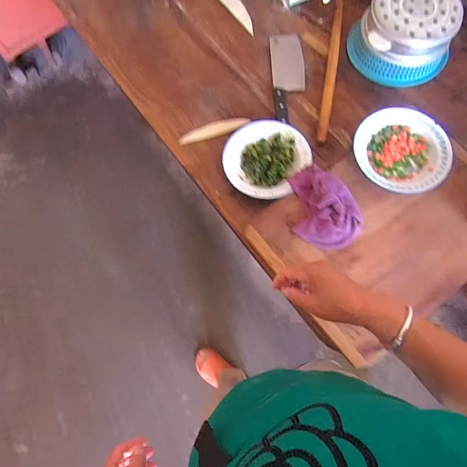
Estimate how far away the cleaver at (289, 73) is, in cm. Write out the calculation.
Edges: (281, 34), (288, 123)
Actual size ≈ 22.7 cm
Size in pixels = √((288 - 281)² + (123 - 34)²) = 89 px
Focal length ≈ 310 px
Distance = focal length · actual size / size in pixels = 310 · 22.7 / 89 = 79.1 cm
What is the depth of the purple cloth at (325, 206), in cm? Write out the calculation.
Edges: (320, 168), (320, 248)
Actual size ≈ 16.5 cm
Size in pixels = 248 - 168 = 80 px
Distance = focal length · actual size / size in pixels = 310 · 16.5 / 80 = 63.9 cm
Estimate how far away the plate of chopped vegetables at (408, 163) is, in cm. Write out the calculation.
Edges: (353, 151), (453, 152)
Actual size ≈ 21.2 cm
Size in pixels = √((453 - 353)² + (152 - 151)²) = 100 px
Distance = focal length · actual size / size in pixels = 310 · 21.2 / 100 = 65.7 cm
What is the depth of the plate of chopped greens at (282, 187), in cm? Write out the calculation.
Edges: (221, 159), (312, 159)
Actual size ≈ 20.9 cm
Size in pixels = 312 - 221 = 91 px
Distance = focal length · actual size / size in pixels = 310 · 20.9 / 91 = 71.2 cm
